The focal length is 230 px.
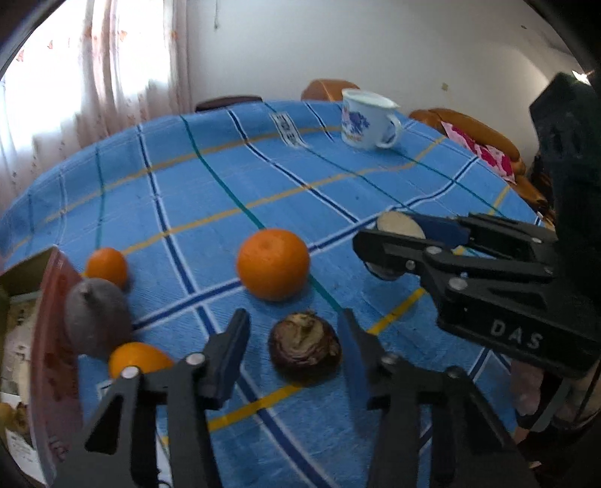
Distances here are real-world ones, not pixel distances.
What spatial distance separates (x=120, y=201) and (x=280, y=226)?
21.2cm

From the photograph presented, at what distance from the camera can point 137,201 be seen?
222 millimetres

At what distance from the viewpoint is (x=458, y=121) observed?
67.76 inches

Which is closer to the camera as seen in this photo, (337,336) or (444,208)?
(337,336)

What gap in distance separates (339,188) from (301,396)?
21.2cm

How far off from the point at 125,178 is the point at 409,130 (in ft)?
1.671

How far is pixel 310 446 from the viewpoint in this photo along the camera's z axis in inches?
3.42

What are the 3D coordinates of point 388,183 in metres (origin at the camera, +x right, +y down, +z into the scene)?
(0.123, -0.095, 0.270)

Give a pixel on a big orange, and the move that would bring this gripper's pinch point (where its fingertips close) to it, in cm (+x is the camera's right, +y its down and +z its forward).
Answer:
[272,263], offset (-1.2, -3.1, 0.2)

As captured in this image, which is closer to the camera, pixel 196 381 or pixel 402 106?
pixel 196 381

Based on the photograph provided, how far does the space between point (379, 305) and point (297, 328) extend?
0.225 feet

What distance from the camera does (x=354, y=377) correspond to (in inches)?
3.18

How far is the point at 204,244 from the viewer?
179 millimetres

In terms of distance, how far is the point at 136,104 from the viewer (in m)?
1.050

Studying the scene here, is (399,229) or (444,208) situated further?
(444,208)

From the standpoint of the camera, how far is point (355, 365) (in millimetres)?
82

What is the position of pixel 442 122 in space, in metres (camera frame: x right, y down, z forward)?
(1.565, -1.417, 1.725)

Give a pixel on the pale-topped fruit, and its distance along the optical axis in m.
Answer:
(400,224), 0.127 m

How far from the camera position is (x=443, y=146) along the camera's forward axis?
319mm

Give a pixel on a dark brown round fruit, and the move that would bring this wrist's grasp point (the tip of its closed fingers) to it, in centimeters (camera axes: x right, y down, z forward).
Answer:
[304,347], offset (0.6, 1.1, -2.2)
